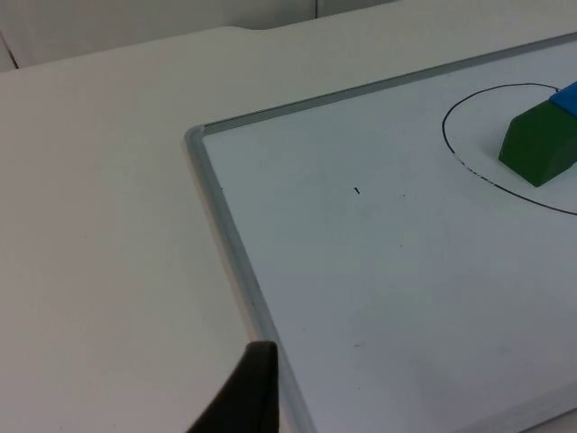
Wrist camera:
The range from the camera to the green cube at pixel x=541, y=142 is 19.6 inches.
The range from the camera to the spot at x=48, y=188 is 21.4 inches.
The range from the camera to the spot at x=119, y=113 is 24.3 inches.
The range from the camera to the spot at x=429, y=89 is 24.8 inches.
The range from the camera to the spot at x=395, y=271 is 18.3 inches.
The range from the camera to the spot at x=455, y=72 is 25.6 inches.
